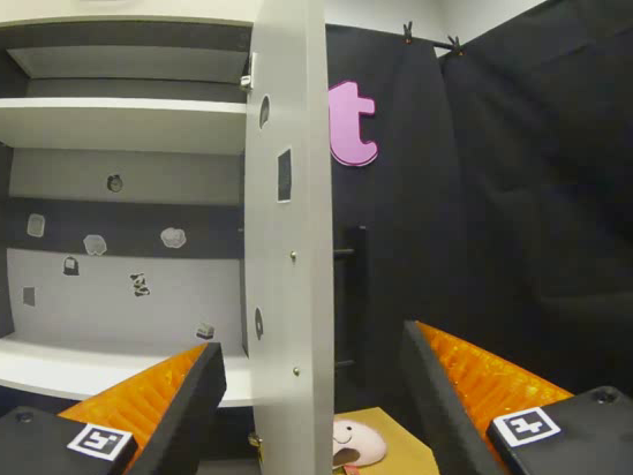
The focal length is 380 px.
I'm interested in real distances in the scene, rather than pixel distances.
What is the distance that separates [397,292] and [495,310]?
0.713 ft

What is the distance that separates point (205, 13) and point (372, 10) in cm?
102.0

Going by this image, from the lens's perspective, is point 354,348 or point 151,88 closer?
point 151,88

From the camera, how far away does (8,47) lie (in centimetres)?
23.9

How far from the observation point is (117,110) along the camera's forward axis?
26.3cm

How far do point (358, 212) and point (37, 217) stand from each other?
0.492 metres

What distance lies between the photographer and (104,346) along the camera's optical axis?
38.7cm

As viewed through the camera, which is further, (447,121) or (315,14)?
(447,121)

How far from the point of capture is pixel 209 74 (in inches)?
14.80

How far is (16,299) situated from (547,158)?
831 millimetres

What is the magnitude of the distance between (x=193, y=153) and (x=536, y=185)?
0.552m

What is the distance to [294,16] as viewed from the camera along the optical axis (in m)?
0.156

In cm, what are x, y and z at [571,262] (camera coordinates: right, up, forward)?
(41.8, -6.4, 50.5)

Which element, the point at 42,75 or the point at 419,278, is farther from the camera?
the point at 419,278

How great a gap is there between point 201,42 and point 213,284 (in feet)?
1.053

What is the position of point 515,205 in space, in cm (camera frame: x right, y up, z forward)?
(35.9, 5.2, 59.3)

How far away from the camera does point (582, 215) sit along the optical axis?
481 mm

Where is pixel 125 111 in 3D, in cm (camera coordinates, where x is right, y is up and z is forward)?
(-16.5, 11.7, 26.7)

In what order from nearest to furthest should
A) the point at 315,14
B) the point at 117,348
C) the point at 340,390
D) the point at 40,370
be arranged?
the point at 315,14, the point at 40,370, the point at 117,348, the point at 340,390

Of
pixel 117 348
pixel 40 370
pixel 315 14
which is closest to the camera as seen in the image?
pixel 315 14

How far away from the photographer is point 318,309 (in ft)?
0.470

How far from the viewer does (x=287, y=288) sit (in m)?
0.174

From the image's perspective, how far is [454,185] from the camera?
68.4 centimetres
